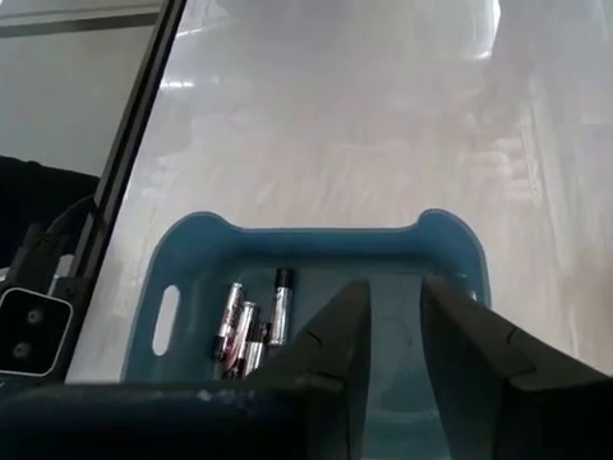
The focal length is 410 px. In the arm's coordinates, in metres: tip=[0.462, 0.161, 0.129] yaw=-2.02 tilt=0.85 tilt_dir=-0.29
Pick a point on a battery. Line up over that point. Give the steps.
Battery: at (222, 343)
Going straight down, the gripper lands at: (417, 369)
Gap right in the picture: about -0.102 m
Gap up in the picture: about 0.014 m
Picture right, in the arm's axes = (cos(yaw), sin(yaw)) = (cos(-2.02), sin(-2.02)) = (-0.434, -0.901)
Picture up, in the arm's axes = (-sin(yaw), cos(yaw)) = (0.901, -0.434)
Move = gap right * picture right + gap up * picture up = -0.102 * (-0.434, -0.901) + 0.014 * (0.901, -0.434) = (0.057, 0.086) m
New position = tip + move = (0.462, 0.161) + (0.057, 0.086) = (0.519, 0.247) m
Length of the move = sqrt(0.057^2 + 0.086^2) = 0.103 m
Lined up already (within 0.02 m)? 0.103 >= 0.02, so no
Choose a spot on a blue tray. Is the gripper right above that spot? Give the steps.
Blue tray: at (211, 254)
Going straight down, the gripper lands at: (417, 369)
Gap right in the picture: about -0.106 m
Gap up in the picture: about 0.057 m
Picture right, in the arm's axes = (cos(yaw), sin(yaw)) = (cos(-2.02), sin(-2.02)) = (-0.434, -0.901)
Picture up, in the arm's axes = (-sin(yaw), cos(yaw)) = (0.901, -0.434)
Move = gap right * picture right + gap up * picture up = -0.106 * (-0.434, -0.901) + 0.057 * (0.901, -0.434) = (0.097, 0.071) m
New position = tip + move = (0.462, 0.161) + (0.097, 0.071) = (0.559, 0.232) m
Length of the move = sqrt(0.097^2 + 0.071^2) = 0.120 m
Lined up (within 0.02 m)? 0.120 >= 0.02, so no
